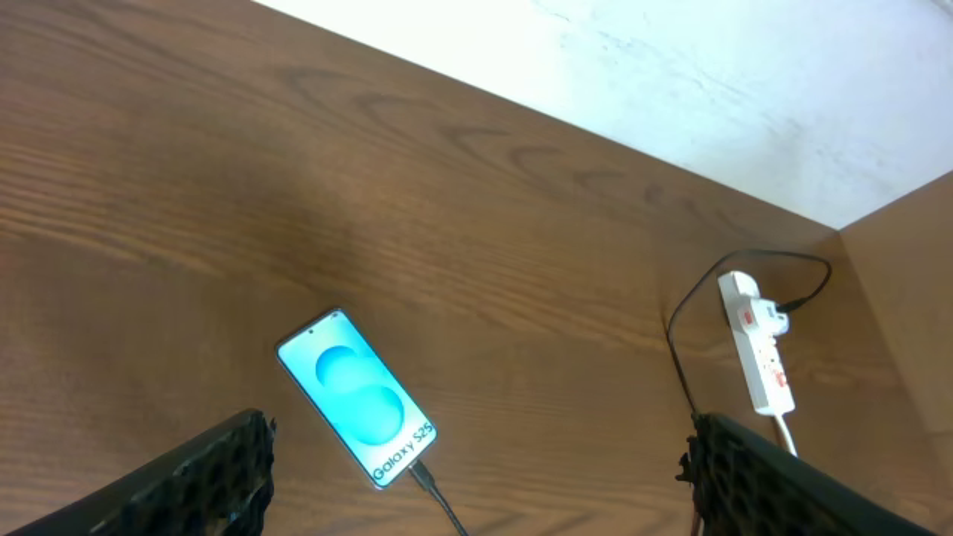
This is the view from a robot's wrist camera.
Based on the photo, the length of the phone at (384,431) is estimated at 14 centimeters.
